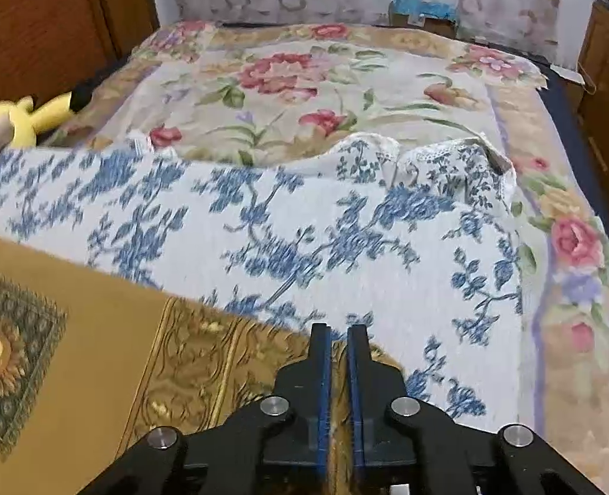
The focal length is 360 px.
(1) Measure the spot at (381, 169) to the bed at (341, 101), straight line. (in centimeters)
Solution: 34.3
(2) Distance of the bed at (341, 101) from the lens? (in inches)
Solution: 31.3
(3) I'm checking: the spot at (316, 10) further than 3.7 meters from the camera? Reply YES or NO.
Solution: NO
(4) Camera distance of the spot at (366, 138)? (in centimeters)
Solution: 57.8
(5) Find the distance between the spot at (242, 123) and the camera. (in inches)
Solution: 29.5
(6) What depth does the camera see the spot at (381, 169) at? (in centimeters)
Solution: 53.0
